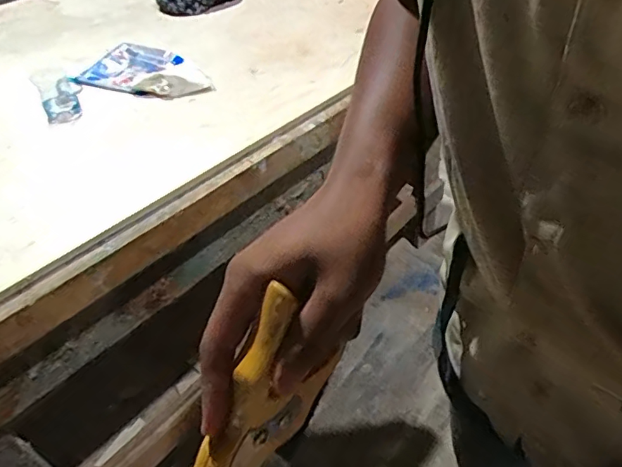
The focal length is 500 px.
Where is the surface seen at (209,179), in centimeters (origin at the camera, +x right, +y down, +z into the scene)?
(-16.5, -9.0, 82.3)

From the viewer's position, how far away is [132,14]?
1.37 m

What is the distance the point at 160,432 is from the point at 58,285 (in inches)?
20.27

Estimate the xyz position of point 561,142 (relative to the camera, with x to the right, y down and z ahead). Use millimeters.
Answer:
(115, -42, 221)

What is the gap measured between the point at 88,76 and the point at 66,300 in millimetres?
572

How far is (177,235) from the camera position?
2.637 ft

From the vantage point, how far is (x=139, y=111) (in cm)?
97.1

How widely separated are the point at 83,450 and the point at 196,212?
79.2cm

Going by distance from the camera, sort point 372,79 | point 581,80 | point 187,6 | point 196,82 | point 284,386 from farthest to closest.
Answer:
point 187,6, point 196,82, point 372,79, point 284,386, point 581,80

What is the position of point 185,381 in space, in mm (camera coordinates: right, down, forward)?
(-329, 386, 1372)

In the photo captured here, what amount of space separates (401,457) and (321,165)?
0.73 metres

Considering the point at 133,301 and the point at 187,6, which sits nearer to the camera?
the point at 133,301

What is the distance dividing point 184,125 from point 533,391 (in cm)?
77.3

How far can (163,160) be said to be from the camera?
36.97 inches

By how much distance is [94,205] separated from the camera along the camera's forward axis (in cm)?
89.0

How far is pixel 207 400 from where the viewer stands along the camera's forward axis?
0.27 m

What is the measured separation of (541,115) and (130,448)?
106.5 centimetres

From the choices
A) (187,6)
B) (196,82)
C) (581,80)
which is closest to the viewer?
(581,80)

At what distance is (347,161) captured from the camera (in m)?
0.31

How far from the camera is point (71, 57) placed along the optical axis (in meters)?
1.15

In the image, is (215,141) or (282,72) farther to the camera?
(282,72)

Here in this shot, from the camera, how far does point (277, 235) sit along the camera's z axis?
0.28 m

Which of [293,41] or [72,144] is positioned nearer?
[72,144]
